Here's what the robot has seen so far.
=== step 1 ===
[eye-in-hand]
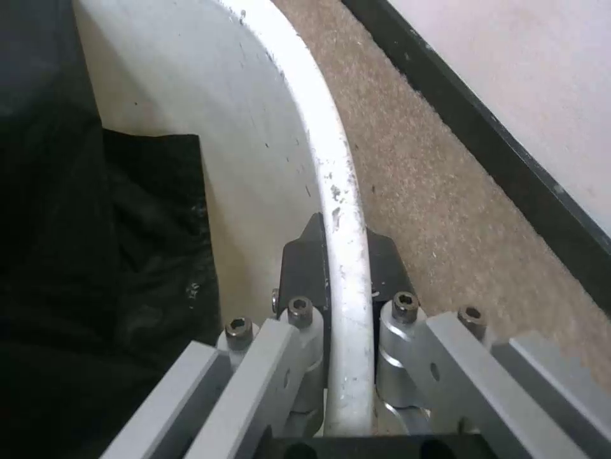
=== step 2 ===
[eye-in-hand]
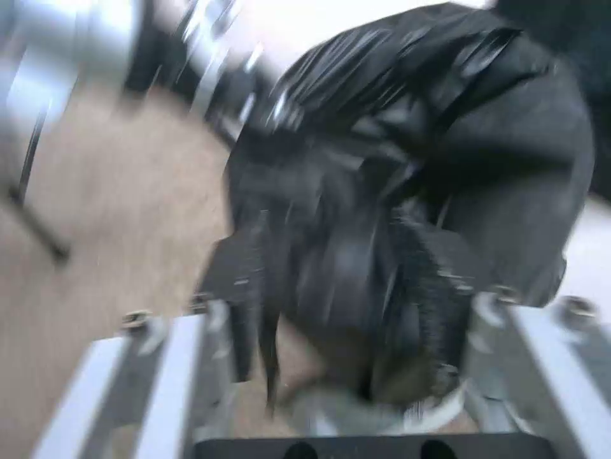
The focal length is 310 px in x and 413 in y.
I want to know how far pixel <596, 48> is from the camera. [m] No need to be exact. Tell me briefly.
Maybe 0.38 meters.

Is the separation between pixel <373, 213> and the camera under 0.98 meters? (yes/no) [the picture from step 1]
Yes.

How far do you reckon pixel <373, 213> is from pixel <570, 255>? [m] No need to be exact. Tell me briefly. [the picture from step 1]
0.23 meters or so.

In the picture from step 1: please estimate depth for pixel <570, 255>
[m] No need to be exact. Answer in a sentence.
It's about 0.35 meters away.

